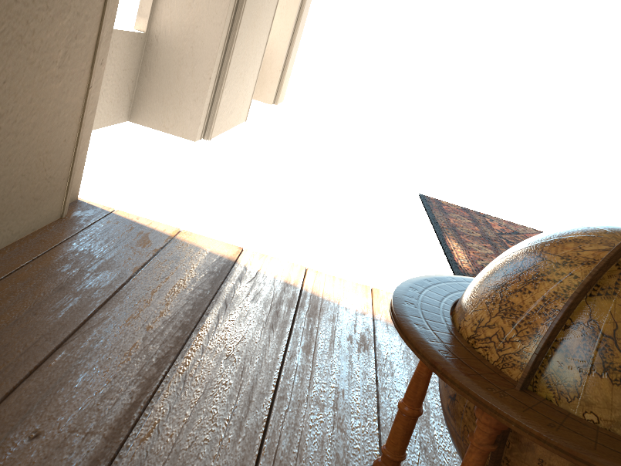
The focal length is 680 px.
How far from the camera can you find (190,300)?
403cm

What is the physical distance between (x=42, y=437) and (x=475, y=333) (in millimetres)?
1637

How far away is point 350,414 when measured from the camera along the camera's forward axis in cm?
330

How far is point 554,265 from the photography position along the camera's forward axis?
68.4 inches

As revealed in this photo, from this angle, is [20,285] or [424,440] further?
[20,285]

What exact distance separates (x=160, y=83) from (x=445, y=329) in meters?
7.63

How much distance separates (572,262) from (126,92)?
300 inches

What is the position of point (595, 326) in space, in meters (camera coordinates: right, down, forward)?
(0.67, 0.22, 1.58)

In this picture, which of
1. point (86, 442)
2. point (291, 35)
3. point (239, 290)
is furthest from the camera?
point (291, 35)

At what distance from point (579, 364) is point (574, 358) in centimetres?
2

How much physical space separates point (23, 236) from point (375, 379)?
90.5 inches

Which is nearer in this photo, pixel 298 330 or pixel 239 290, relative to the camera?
pixel 298 330

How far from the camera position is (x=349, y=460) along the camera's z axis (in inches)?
115

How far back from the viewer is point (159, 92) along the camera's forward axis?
8833 mm

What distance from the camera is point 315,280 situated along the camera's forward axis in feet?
16.6

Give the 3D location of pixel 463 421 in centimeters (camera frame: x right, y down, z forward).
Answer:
(41, 50, 180)

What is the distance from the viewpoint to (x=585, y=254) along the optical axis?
1725 mm

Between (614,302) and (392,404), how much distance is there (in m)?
2.07

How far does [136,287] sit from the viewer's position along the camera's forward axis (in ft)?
13.1

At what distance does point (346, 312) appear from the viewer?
4.61 metres

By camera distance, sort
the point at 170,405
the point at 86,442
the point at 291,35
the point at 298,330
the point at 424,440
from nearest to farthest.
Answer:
the point at 86,442 < the point at 170,405 < the point at 424,440 < the point at 298,330 < the point at 291,35

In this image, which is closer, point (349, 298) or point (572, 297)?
point (572, 297)

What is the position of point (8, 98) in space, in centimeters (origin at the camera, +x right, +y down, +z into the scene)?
(-153, -68, 352)
